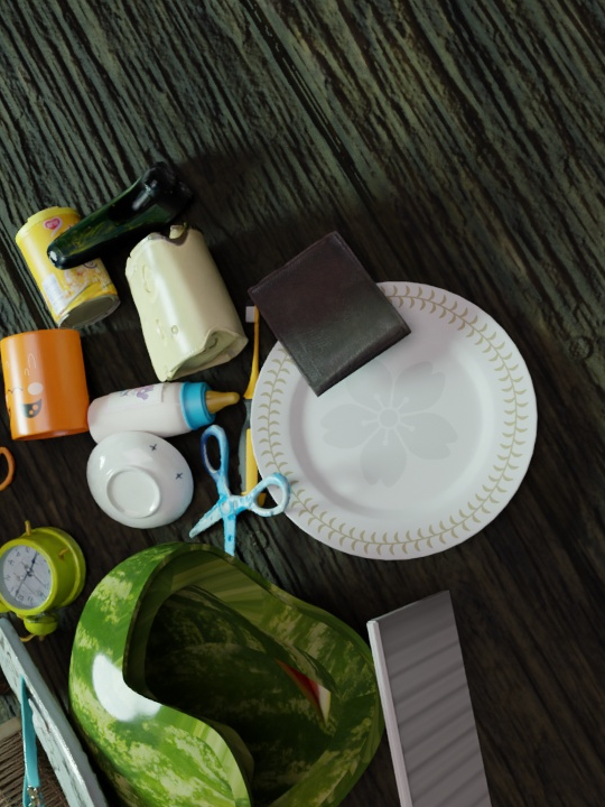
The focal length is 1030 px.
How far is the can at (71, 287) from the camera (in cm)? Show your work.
Edge pixels: (39, 211), (92, 324)
Real span parallel to the image plane ≈ 12.2 cm
Span in pixels = √((92 − 39)² + (324 − 211)²) = 125 px
Depth = focal length × real span ÷ span in pixels = 1030 × 12.2 ÷ 125 = 100.5 cm
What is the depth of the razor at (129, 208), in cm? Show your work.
Edge pixels: (55, 267), (181, 174)
Real span parallel to the image plane ≈ 14.5 cm
Span in pixels = √((181 − 55)² + (267 − 174)²) = 157 px
Depth = focal length × real span ÷ span in pixels = 1030 × 14.5 ÷ 157 = 95.1 cm
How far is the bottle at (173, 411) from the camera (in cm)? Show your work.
Edge pixels: (87, 414), (239, 402)
Real span parallel to the image plane ≈ 14.3 cm
Span in pixels = √((239 − 87)² + (414 − 402)²) = 152 px
Depth = focal length × real span ÷ span in pixels = 1030 × 14.3 ÷ 152 = 96.9 cm
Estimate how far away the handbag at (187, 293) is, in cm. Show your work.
Edge pixels: (155, 232), (203, 370)
Real span parallel to the image plane ≈ 13.1 cm
Span in pixels = √((203 − 155)² + (370 − 232)²) = 146 px
Depth = focal length × real span ÷ span in pixels = 1030 × 13.1 ÷ 146 = 92.4 cm
